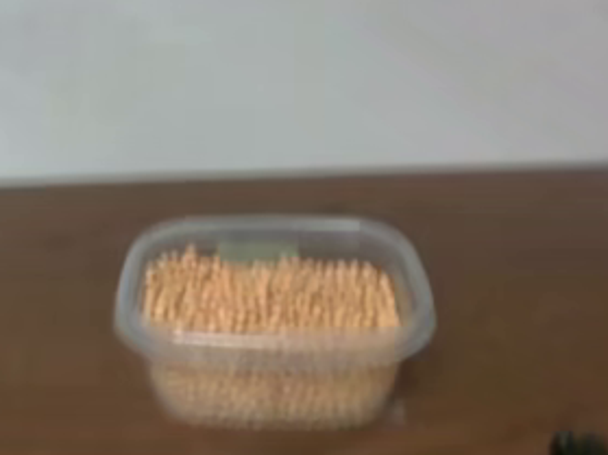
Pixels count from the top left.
what depth is the spot at pixel [365, 353] at
Give it in metres. Leave out the unit. Answer: 0.332
Where along the depth axis is the spot at pixel [203, 347], counting from the camera in metres? Leave out the unit. Answer: 0.329
whether the spot at pixel [269, 35] is farther from the viewer than the spot at pixel [162, 247] Answer: Yes
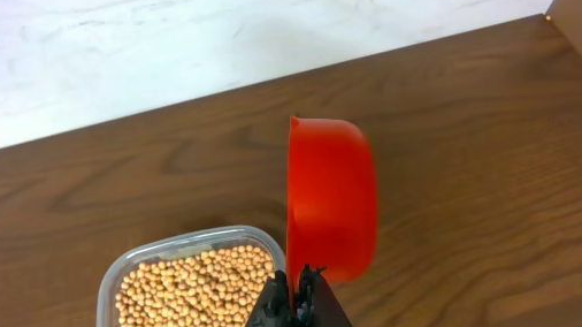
what depth is the spot at pixel [445, 240] at
Give it in metres. Leave out the unit. Answer: 0.385
Where along the depth axis is the spot at pixel [420, 322], counting from the camera in metres? Leave out the unit. Answer: 0.347
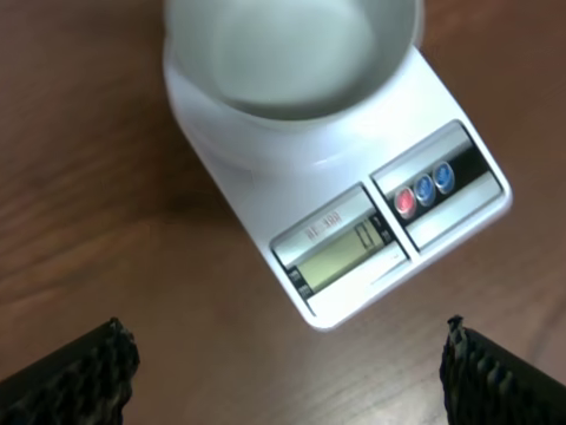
what depth is the spot at pixel [530, 296] at
Give it in metres. Leave out the unit. Answer: 0.239
Where along the depth axis is the spot at pixel [550, 318], counting from the camera in metres? Leave out the unit. Answer: 0.237
